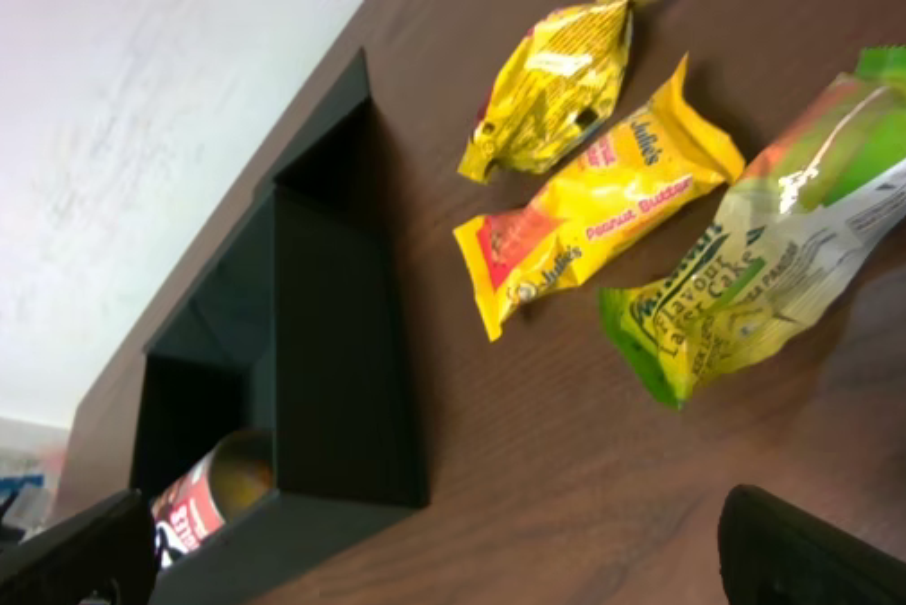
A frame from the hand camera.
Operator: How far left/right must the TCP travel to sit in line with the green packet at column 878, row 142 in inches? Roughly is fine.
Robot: Right: 5 inches
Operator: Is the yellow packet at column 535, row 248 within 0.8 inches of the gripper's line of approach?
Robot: No
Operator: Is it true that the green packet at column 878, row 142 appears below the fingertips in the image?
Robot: No
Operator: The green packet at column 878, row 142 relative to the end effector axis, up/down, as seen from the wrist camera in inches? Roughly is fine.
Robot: Up: 2 inches
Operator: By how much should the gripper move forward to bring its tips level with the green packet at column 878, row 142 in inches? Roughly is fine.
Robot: ~4 inches
